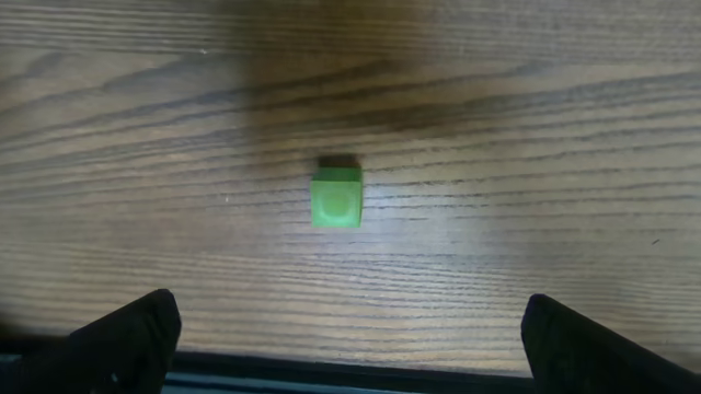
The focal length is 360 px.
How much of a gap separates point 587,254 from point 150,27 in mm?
277

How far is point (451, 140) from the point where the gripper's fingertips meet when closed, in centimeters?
12.7

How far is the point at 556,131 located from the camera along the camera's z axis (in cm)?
18.8

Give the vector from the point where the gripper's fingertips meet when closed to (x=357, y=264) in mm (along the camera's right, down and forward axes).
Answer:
(4, 11, 129)

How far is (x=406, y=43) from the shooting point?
179 mm

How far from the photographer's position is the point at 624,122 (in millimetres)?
184

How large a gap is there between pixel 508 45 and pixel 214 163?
0.562ft

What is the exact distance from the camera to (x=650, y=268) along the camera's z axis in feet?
0.695

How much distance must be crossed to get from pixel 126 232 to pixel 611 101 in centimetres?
29.3

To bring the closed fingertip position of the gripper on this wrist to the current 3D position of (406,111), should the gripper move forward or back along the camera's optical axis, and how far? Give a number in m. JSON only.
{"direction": "forward", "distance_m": 0.093}

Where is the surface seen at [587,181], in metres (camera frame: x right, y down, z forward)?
(0.131, -0.011, 0.196)

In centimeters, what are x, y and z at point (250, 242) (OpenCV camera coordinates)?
(-6.4, 2.6, 22.7)

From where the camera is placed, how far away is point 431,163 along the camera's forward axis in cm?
20.0

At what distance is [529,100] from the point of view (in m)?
0.184

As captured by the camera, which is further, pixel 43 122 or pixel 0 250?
pixel 0 250

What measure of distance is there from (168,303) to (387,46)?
152mm

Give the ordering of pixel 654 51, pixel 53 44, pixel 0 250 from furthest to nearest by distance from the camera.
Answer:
pixel 0 250
pixel 53 44
pixel 654 51

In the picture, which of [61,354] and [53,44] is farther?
[53,44]

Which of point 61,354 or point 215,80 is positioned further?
point 215,80

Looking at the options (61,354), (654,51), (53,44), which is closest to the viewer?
(61,354)

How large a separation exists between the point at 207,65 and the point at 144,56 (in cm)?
3.5

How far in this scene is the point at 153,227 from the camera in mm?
229

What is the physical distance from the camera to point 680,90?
176 millimetres

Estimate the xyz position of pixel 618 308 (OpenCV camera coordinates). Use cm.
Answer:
(16.8, 6.7, 22.3)

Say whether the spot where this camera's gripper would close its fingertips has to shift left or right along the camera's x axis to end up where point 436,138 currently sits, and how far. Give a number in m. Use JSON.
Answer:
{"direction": "right", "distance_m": 0.046}

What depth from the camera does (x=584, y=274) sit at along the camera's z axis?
0.710ft

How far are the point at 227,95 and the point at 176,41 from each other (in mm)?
37
